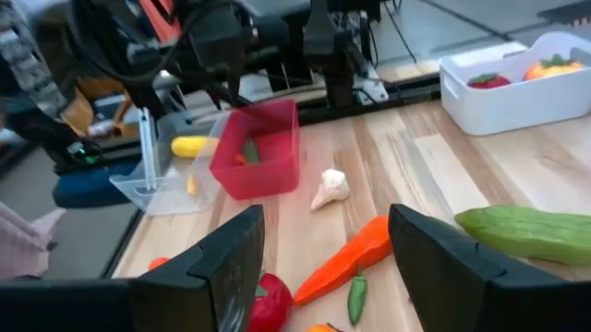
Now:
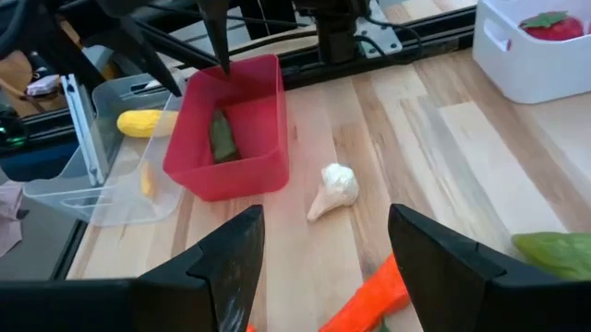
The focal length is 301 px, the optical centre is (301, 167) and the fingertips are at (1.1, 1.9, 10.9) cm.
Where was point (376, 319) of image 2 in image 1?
[352, 265]
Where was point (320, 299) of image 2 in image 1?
[315, 260]
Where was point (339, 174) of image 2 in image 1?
[334, 176]
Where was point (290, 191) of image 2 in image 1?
[298, 192]
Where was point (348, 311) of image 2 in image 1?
[333, 260]
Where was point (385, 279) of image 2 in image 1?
[362, 238]
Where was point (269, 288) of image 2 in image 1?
[279, 254]
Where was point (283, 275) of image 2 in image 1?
[290, 246]
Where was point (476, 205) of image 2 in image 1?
[434, 199]
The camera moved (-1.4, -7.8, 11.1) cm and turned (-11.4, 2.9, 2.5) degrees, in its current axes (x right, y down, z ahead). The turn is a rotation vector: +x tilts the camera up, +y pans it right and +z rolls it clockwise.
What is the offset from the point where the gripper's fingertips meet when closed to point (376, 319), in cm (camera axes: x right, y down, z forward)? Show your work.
Same point in image 1: (352, 265)
Lens distortion: small
With the camera's turn undone = (352, 265) rotated by (11.4, -2.9, -2.5) degrees = (337, 200)
Shift in y = 200 - 319 = -119 px
Pixels from centre = 200 - 167 = 33 px
Depth = (focal length * move down - pixels from centre * move ahead) / shift = (301 * (-7.8) - 33 * 11.1) / (-119) = (-2347.8 - 366.3) / (-119) = -2714.1 / (-119) = 22.8 cm
Right of the camera ~ 5.8 cm
Down from the camera ~ 11.6 cm
From the fingertips = (right, down, depth) - fingertips = (5.8, 11.6, 22.8) - (1.1, 1.9, 10.9) = (4.7, 9.7, 11.9) cm
If I closed now, would that point be between the fingertips? no
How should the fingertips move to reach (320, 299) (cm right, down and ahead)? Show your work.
Same point in image 1: (315, 260)
Lens distortion: small
With the camera's turn undone = (315, 260) rotated by (11.4, -2.9, -2.5) degrees = (302, 197)
Shift in y = 197 - 299 = -102 px
Pixels from centre = 197 - 167 = 30 px
Depth = (focal length * move down - pixels from centre * move ahead) / shift = (301 * (-7.8) - 30 * 11.1) / (-102) = (-2347.8 - 333) / (-102) = -2680.8 / (-102) = 26.3 cm
Right of the camera = (x - centre x) * depth / focal length = (320 - 301) * 26.3 / 301 = 1.7 cm
Down from the camera = (y - centre y) * depth / focal length = (299 - 167) * 26.3 / 301 = 11.5 cm
From the fingertips = (right, down, depth) - fingertips = (1.7, 11.5, 26.3) - (1.1, 1.9, 10.9) = (0.6, 9.6, 15.4) cm
If I closed now, would that point be between the fingertips? no
